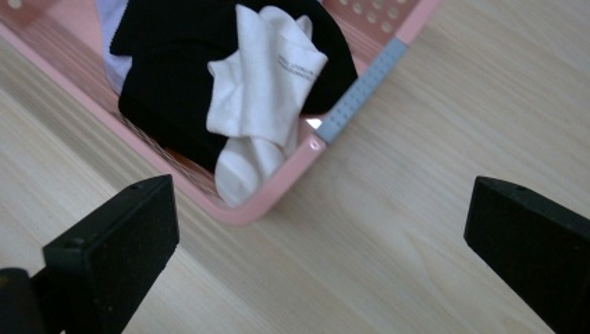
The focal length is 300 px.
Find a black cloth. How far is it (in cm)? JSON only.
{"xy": [170, 77], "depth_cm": 22.4}
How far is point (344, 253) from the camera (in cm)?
22.3
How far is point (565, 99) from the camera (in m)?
0.260
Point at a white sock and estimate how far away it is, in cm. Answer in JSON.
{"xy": [269, 98], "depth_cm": 21.1}
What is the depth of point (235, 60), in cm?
23.1
